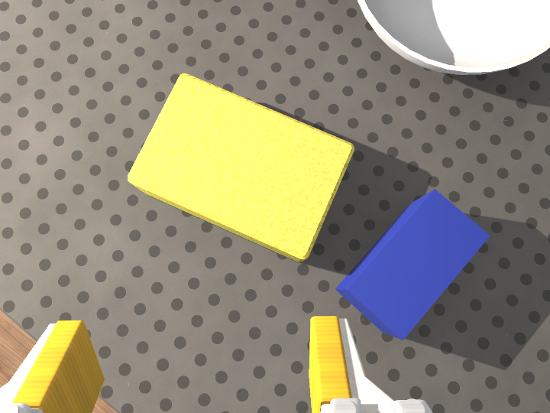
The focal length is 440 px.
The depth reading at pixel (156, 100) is 30.1 cm.
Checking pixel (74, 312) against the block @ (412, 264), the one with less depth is the block @ (412, 264).
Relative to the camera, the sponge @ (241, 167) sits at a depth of 25.2 cm.
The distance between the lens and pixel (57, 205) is 28.8 cm.
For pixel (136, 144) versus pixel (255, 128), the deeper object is pixel (136, 144).
